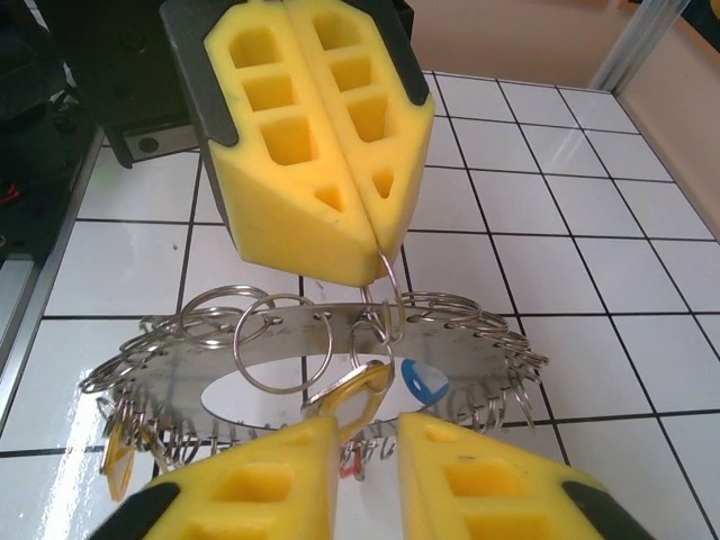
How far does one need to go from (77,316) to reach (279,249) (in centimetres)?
31.7

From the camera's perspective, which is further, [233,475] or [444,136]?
[444,136]

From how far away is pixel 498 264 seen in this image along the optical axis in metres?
0.448

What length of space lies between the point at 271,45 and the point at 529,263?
41.0cm

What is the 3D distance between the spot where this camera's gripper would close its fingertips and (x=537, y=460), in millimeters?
36

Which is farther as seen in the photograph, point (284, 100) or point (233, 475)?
point (284, 100)

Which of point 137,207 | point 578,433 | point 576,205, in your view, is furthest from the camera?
point 576,205

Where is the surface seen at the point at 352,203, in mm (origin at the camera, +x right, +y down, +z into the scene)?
(-1, -14, 88)

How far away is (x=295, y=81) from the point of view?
0.093 m

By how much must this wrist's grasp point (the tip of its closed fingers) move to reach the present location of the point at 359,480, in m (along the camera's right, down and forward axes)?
(-0.002, 0.108, 0.213)

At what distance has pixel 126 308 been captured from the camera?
35.2cm

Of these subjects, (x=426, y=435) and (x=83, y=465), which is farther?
(x=83, y=465)

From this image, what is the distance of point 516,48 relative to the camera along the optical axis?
2.238 feet

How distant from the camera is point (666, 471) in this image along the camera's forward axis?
35.1 centimetres

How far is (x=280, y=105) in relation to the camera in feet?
0.317

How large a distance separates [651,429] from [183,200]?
464 mm

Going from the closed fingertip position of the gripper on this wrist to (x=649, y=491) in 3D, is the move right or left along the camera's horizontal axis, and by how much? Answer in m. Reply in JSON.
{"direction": "right", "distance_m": 0.222}

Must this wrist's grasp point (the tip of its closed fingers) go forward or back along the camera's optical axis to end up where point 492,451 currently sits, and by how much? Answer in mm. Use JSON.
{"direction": "back", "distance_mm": 21}

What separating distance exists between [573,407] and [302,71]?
1.212ft

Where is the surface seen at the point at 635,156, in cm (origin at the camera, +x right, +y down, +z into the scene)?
(38.0, -16.2, 60.7)

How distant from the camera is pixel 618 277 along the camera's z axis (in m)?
0.467

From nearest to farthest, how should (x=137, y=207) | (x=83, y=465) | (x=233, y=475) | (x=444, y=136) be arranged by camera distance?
(x=233, y=475)
(x=83, y=465)
(x=137, y=207)
(x=444, y=136)

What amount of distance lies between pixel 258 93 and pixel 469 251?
15.05 inches

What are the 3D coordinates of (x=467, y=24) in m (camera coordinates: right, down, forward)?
(0.157, -0.365, 0.643)

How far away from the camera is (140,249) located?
38.5 centimetres

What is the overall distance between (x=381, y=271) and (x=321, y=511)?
1.88 inches

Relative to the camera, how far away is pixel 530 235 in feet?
1.577
